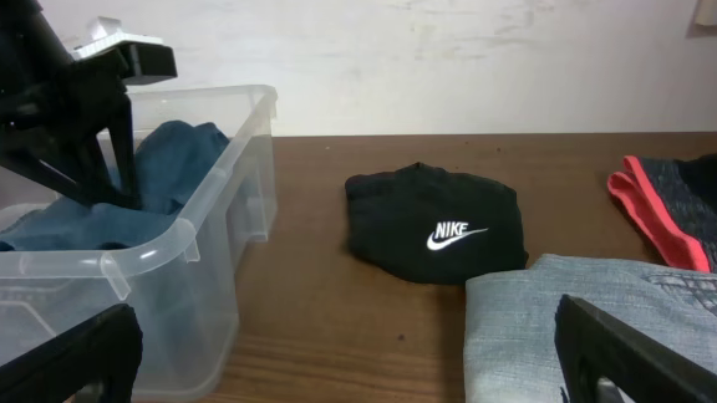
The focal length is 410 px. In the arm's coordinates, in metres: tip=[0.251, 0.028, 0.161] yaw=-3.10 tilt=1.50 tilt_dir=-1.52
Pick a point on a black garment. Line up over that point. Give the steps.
Black garment: at (436, 226)
Going straight down, the gripper lands: below the picture
Error right in the picture ≈ 0.079 m
Error up in the picture ≈ 0.224 m
Picture right, in the arm's axes = (cos(yaw), sin(yaw)) = (cos(-3.10), sin(-3.10)) = (-0.999, -0.042)
Picture up, in the arm's axes = (-sin(yaw), cos(yaw)) = (0.042, -0.999)
Move = error right * picture right + error up * picture up = 0.079 * (-0.999, -0.042) + 0.224 * (0.042, -0.999) = (-0.070, -0.227) m
Goal = tip + move = (0.251, 0.028) + (-0.070, -0.227) = (0.181, -0.199) m
Length of the move = sqrt((-0.070)^2 + (-0.227)^2) = 0.238 m
Lined up already (within 0.02 m)? 0.238 >= 0.02, so no
